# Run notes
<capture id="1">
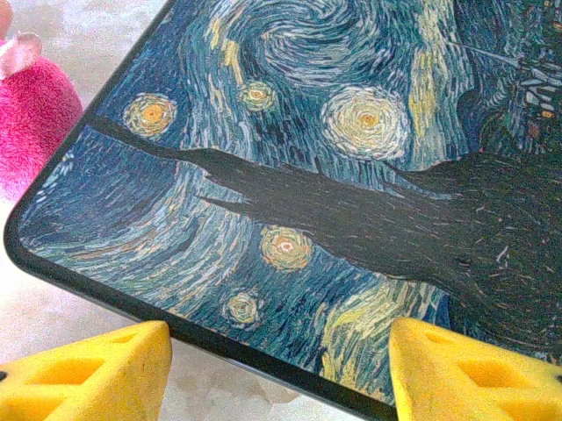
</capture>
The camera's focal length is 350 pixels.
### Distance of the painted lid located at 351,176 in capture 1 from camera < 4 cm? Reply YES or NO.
NO

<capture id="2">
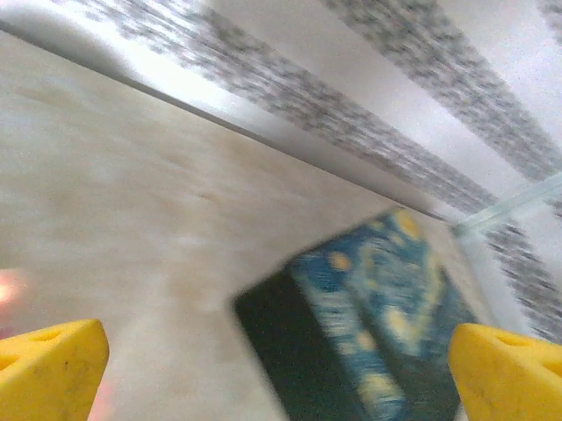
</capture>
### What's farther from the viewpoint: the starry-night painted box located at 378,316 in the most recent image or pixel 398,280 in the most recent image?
pixel 398,280 in the most recent image

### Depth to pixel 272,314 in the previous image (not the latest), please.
9.4 cm

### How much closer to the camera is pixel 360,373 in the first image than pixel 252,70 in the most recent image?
29.1 cm

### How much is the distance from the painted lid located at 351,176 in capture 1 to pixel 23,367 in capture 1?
9.5 cm

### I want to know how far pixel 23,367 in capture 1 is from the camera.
6.6 cm

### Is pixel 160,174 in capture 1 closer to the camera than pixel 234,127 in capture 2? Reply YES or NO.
YES

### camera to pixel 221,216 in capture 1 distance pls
10.3 cm

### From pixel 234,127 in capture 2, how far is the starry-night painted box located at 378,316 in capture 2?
28.4 cm

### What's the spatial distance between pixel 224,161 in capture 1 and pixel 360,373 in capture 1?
7.3 cm

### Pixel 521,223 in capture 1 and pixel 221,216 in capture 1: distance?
9.4 cm

